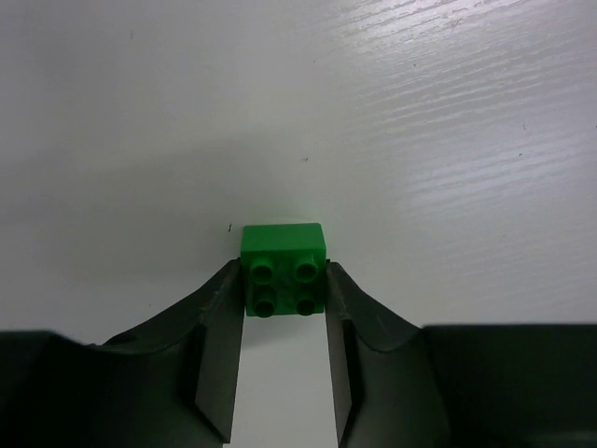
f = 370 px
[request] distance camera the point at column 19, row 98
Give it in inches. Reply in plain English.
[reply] The distance between the lens and the point at column 19, row 98 is 4.7 inches.
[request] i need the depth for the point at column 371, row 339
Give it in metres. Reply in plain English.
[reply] The estimated depth of the point at column 371, row 339 from the camera is 0.071 metres.
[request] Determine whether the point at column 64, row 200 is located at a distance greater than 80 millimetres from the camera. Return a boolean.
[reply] True
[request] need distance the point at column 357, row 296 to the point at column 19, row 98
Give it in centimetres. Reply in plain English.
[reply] Straight-line distance, the point at column 357, row 296 to the point at column 19, row 98: 12.5 centimetres.
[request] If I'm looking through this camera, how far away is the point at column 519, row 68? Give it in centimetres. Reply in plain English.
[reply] In camera coordinates, the point at column 519, row 68 has a depth of 12.5 centimetres.
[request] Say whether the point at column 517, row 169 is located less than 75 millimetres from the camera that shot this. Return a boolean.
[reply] False
